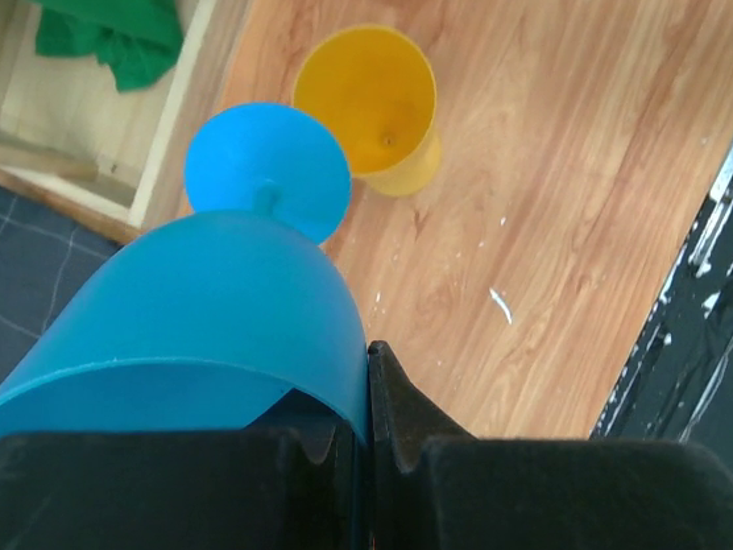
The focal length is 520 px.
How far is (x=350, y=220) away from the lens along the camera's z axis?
0.46m

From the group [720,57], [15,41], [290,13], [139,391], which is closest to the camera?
[139,391]

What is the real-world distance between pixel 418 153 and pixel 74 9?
0.29 m

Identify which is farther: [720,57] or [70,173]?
[70,173]

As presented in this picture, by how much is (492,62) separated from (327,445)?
0.42 metres

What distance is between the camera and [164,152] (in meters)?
0.44

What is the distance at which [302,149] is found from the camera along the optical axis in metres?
0.22

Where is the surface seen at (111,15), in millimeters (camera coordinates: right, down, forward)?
(-203, -206, 407)

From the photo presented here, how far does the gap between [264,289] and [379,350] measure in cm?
3.8

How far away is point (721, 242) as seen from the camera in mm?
403

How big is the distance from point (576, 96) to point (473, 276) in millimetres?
168

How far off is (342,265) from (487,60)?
0.21 meters

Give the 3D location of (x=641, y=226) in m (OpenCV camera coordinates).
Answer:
(0.222, -0.039, 0.413)

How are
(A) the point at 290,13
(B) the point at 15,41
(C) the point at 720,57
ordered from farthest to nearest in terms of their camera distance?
(B) the point at 15,41 → (A) the point at 290,13 → (C) the point at 720,57

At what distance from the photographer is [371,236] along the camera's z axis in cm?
45.8

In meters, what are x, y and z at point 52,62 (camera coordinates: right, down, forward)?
(-0.311, -0.210, 0.505)

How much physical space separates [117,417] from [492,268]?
13.90 inches

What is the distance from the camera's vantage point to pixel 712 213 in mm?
403

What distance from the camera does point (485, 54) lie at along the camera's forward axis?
1.413ft

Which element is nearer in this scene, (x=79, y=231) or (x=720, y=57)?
(x=720, y=57)

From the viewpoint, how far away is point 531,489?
1.25 inches

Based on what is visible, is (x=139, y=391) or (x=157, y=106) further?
(x=157, y=106)

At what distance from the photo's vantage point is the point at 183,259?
4.30 inches
